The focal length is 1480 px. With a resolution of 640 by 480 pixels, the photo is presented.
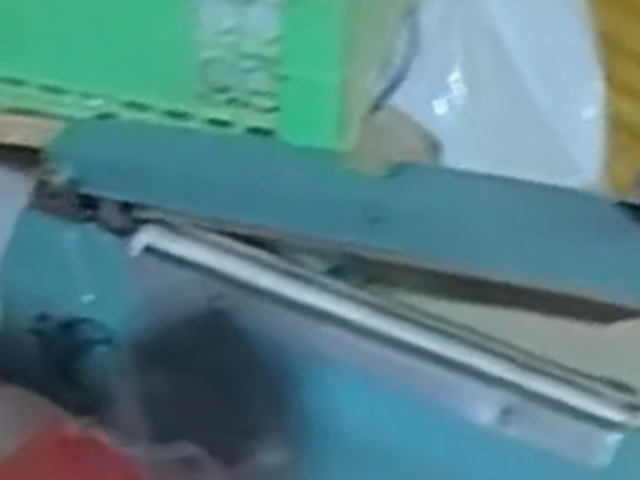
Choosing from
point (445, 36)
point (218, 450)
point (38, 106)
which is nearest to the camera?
point (218, 450)

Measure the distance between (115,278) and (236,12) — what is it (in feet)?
0.396

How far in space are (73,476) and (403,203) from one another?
0.167m

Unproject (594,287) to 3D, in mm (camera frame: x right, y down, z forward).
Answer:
(94, 16, 515)

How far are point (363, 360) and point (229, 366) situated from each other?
53mm

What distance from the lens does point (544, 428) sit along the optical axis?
0.548 meters

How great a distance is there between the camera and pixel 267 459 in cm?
55.8

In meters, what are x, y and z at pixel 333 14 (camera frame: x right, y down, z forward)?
(0.005, -0.087, 0.570)

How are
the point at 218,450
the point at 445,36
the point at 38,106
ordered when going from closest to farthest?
the point at 218,450, the point at 38,106, the point at 445,36

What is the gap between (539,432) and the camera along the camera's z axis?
547 millimetres

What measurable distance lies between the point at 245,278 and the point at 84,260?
0.240 ft

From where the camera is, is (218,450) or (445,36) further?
(445,36)

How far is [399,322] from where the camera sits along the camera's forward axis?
0.581m

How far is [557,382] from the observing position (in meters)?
0.559

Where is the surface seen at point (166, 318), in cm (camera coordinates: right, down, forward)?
(-6.3, 3.2, 60.1)

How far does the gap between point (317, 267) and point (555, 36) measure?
0.362 m

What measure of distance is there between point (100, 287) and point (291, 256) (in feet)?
0.270

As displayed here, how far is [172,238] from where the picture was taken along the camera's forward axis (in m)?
0.606

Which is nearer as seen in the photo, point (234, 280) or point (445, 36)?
point (234, 280)

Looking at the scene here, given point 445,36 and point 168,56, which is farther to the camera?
point 445,36

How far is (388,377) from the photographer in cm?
55.9

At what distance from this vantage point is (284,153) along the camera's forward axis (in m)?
0.570

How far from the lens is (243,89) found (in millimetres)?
619
